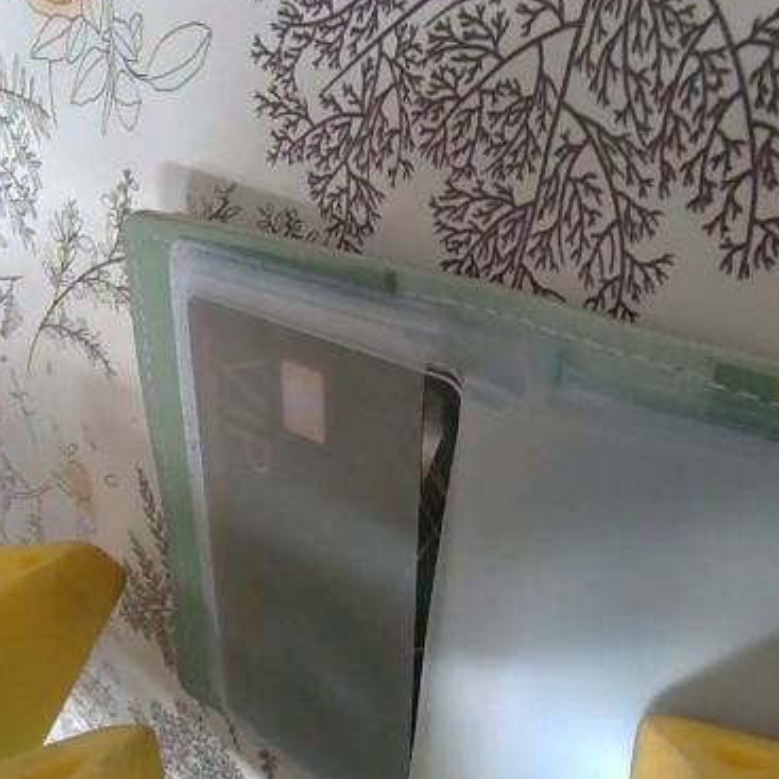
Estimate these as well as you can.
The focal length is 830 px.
how far up or down should you move the gripper, in its own frame, to line up on the sage-green soft card holder at (690, 529) (inches)? Just the number. Count up as positive.

1.1

The sage-green soft card holder at (690, 529) sits on which side of the fingers, left or right?

right

Find the depth of the sage-green soft card holder at (690, 529). [inches] Just the number.

3.3

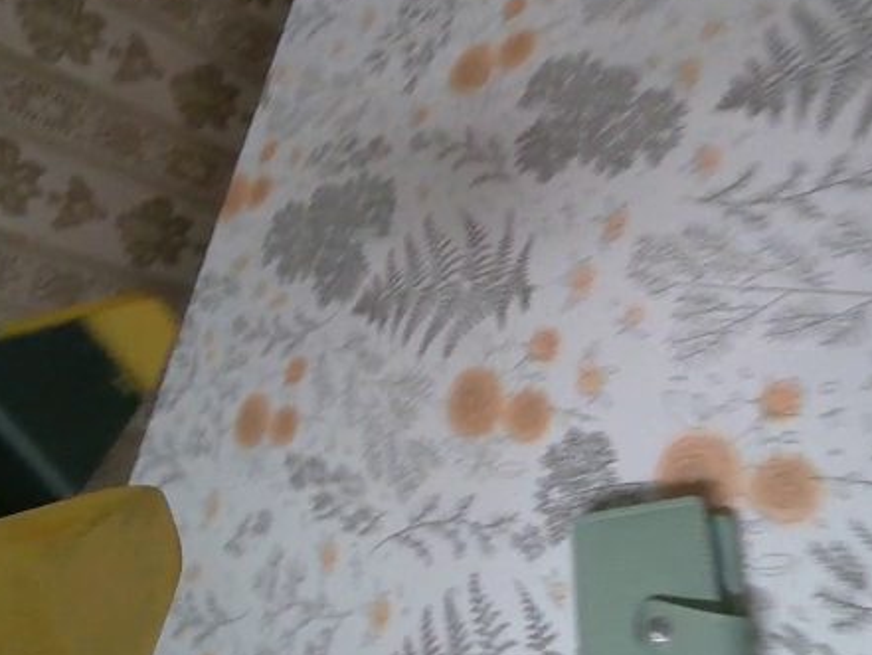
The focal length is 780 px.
how far up or down should you move the gripper, in its own frame, to line up on the green card holder at (661, 614) (inches)? Just the number. Positive means up.

-8.6

The green card holder at (661, 614) sits on which side of the fingers, left or right?

right

Find the depth of the green card holder at (661, 614). [inches] Just the number.

12.9

